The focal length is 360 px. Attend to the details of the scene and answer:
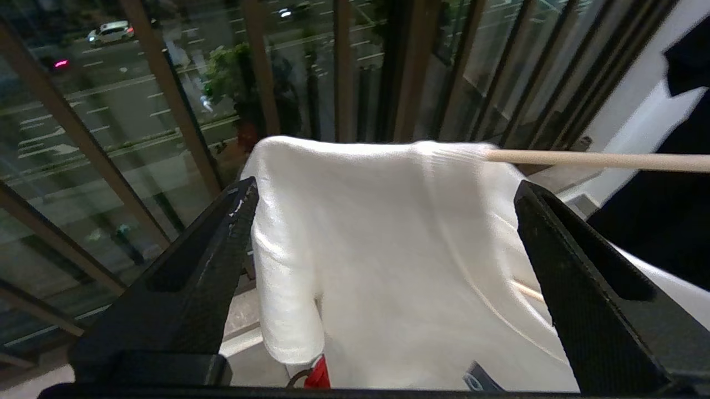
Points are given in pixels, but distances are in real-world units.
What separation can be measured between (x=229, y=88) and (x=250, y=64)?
0.051m

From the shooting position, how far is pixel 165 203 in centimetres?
67.8

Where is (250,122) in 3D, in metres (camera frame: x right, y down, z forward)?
(-0.183, -0.144, 0.632)

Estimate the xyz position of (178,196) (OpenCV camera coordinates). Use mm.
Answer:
(-334, -16, 681)

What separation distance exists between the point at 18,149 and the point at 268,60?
14.30 inches

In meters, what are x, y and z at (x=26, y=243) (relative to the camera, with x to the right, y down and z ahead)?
(-0.552, 0.064, 0.602)

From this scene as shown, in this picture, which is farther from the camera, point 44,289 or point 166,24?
point 44,289

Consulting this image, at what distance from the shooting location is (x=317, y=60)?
594 millimetres

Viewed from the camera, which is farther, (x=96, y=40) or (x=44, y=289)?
(x=44, y=289)

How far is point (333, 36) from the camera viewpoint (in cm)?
57.1

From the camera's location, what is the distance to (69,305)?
30.03 inches

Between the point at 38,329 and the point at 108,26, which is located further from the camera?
the point at 38,329

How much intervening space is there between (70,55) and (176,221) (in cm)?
35.8

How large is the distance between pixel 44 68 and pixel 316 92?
372 mm

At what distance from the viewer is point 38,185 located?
1.769 ft

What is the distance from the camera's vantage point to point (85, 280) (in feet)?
2.389

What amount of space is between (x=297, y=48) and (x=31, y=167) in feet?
1.384

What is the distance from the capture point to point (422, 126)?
32.64 inches

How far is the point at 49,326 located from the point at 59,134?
0.519m

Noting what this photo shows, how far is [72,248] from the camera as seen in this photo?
0.641m

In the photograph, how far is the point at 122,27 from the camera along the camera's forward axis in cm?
44.1
